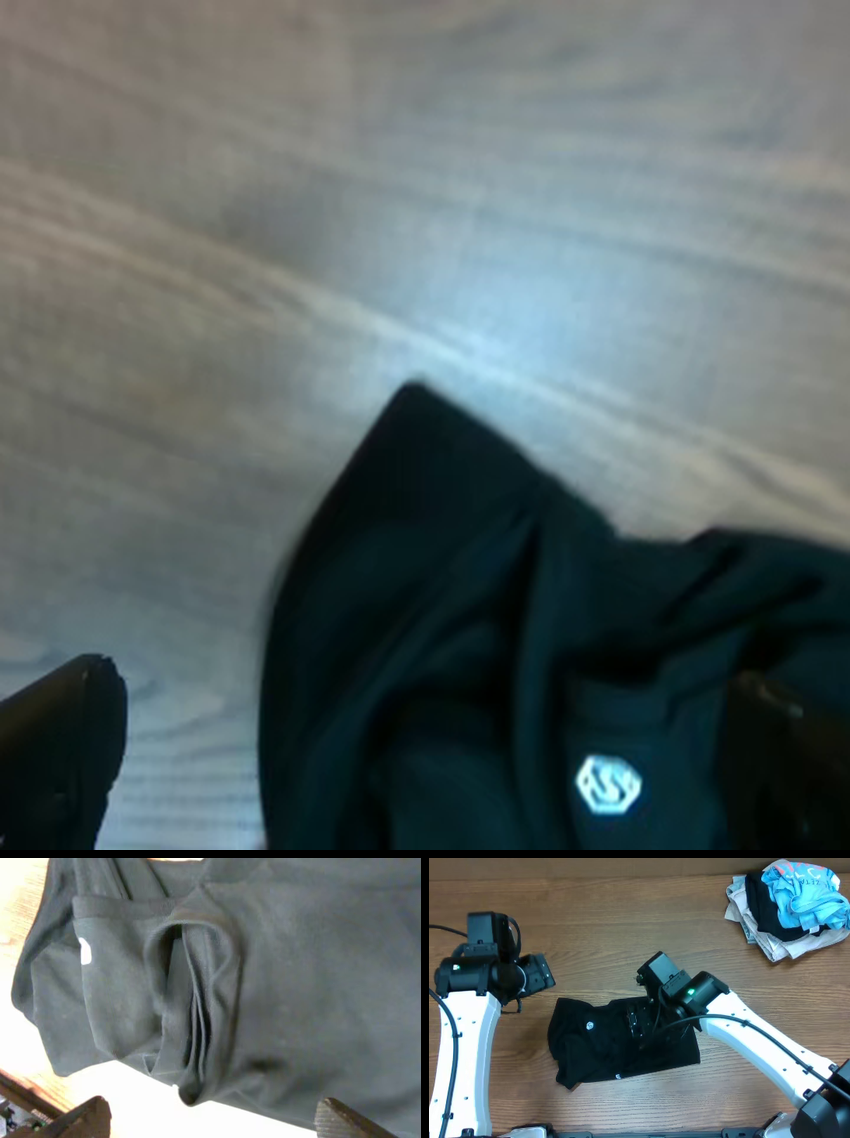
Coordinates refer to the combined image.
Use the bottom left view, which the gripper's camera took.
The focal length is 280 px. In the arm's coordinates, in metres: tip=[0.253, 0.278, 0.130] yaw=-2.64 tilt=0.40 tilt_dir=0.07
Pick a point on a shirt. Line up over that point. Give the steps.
Shirt: pixel (317, 986)
Going straight down, the gripper lands at: (276, 1014)
Gap right in the image ~ 0.027 m
Gap up in the image ~ 0.023 m
Image right, in the arm's axes = (cos(yaw), sin(yaw)) = (cos(-2.64), sin(-2.64)) = (-0.877, -0.481)
Image up, in the arm's axes = (-sin(yaw), cos(yaw)) = (0.481, -0.877)
Move = gap right * image right + gap up * image up = 0.027 * (-0.877, -0.481) + 0.023 * (0.481, -0.877) = (-0.013, -0.033) m
Target = tip + move = (0.253, 0.278) + (-0.013, -0.033) = (0.240, 0.245) m
Length of the move = sqrt((-0.013)**2 + (-0.033)**2) = 0.035 m
Lined up to begin with (within 0.02 m)? 0.035 >= 0.02, so no
